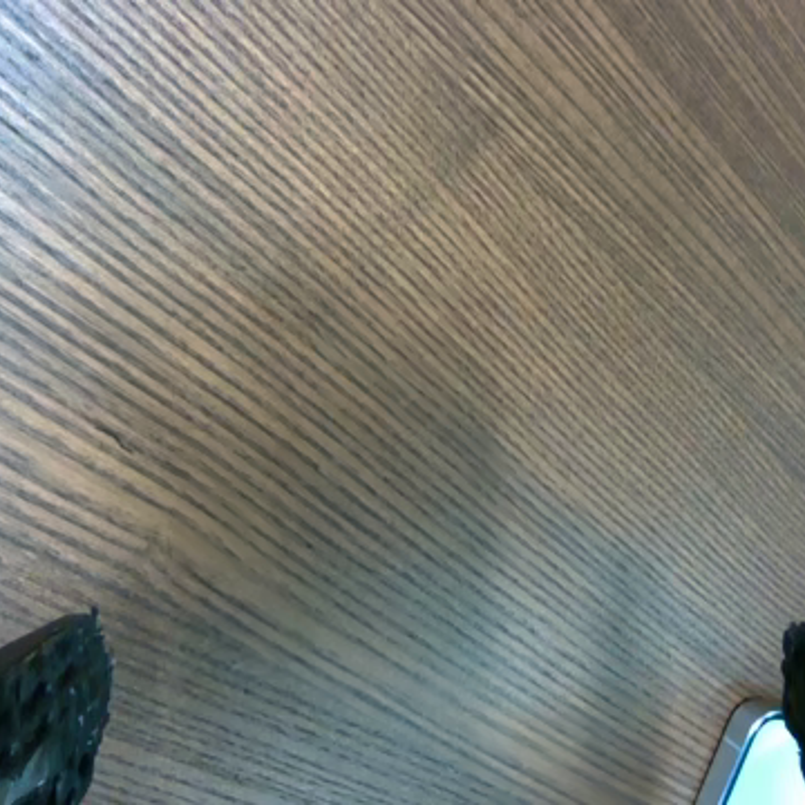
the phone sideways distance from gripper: right by 0.076 m
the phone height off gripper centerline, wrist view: down by 0.093 m
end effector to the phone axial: 0.057 m
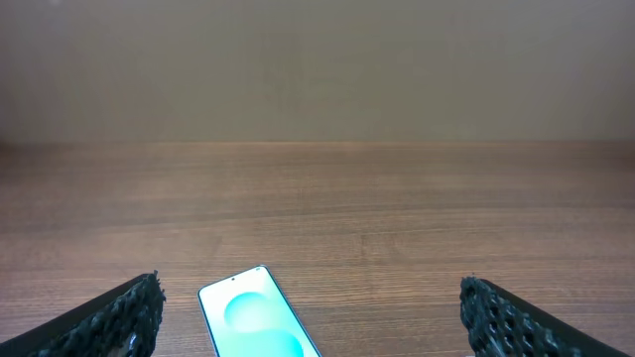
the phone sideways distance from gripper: left by 0.053 m
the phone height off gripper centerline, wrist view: down by 0.157 m
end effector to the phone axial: 0.116 m
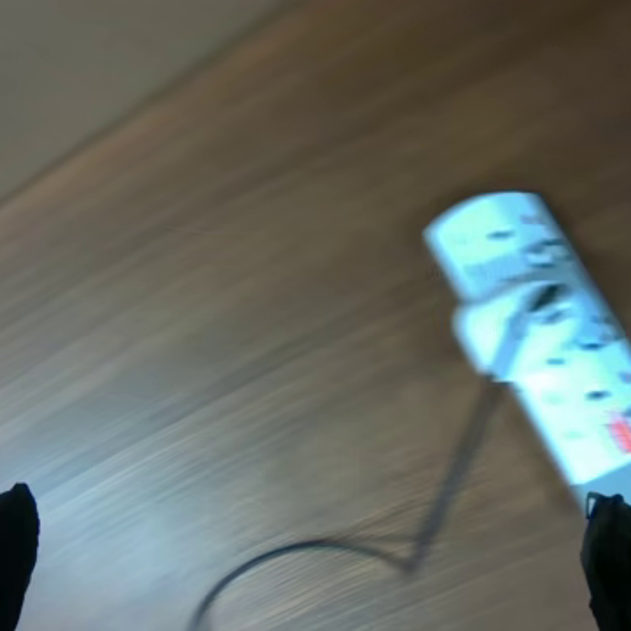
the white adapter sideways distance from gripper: right by 0.151 m
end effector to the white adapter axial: 0.213 m
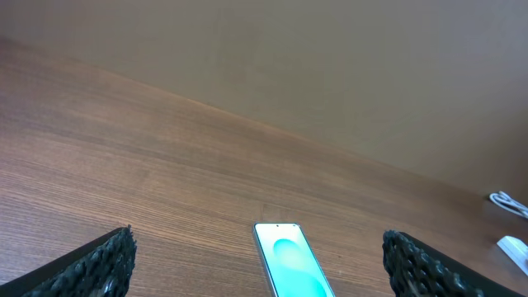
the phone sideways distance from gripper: right by 0.034 m
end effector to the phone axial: 0.138 m
